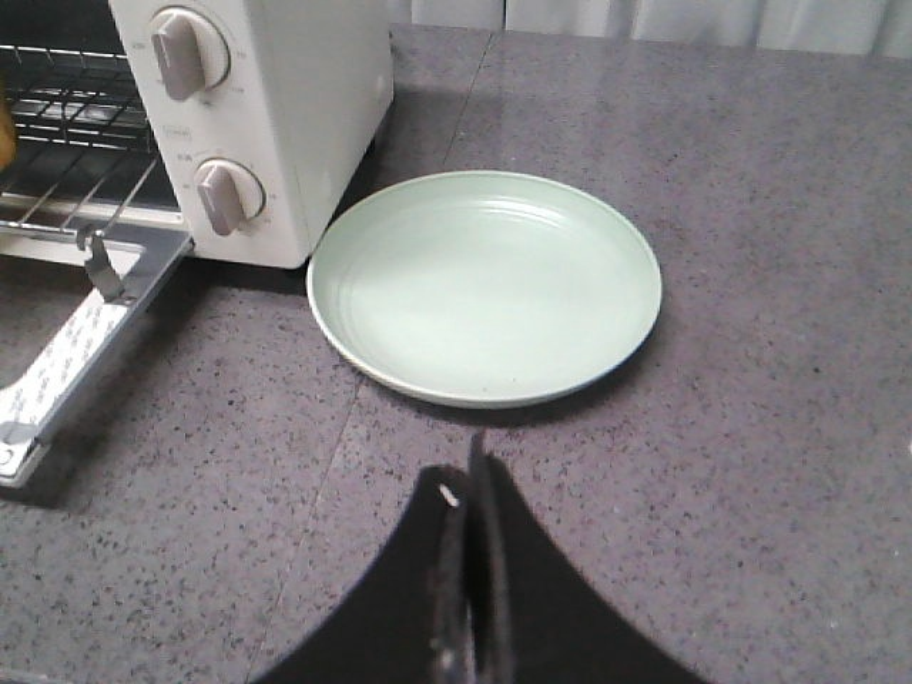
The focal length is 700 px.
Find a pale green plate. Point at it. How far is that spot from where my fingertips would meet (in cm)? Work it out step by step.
Where the fingertips would meet: at (469, 518), depth ≈ 11.7 cm
Pale green plate: at (485, 294), depth ≈ 41.3 cm
Forward = object depth − fingertip depth = 41.3 − 11.7 = 29.6 cm
Right of the fingertips ≈ 1.7 cm
Down from the fingertips ≈ -5.0 cm
Total distance = √(forward² + right² + down²) = √(29.6² + 1.7² + (-5.0)²) = 30.1 cm
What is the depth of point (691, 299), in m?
0.414
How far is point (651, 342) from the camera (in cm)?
38.9
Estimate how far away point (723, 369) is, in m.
0.375
